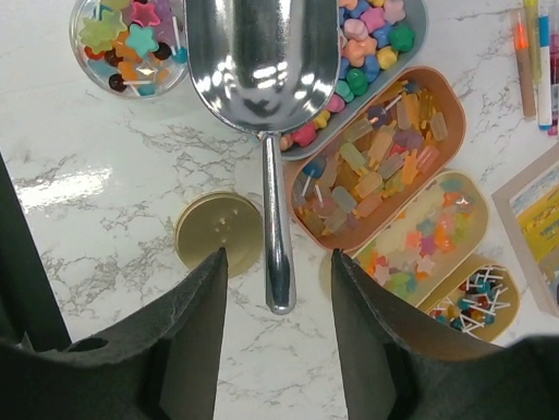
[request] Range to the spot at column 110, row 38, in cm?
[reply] 31.5 cm
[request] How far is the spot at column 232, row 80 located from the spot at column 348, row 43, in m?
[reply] 0.265 m
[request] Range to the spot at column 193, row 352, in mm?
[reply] 94 mm
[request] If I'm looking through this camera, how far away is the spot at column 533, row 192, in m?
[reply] 0.478 m
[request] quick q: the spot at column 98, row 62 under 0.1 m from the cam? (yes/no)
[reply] no
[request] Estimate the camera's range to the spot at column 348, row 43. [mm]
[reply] 374 mm
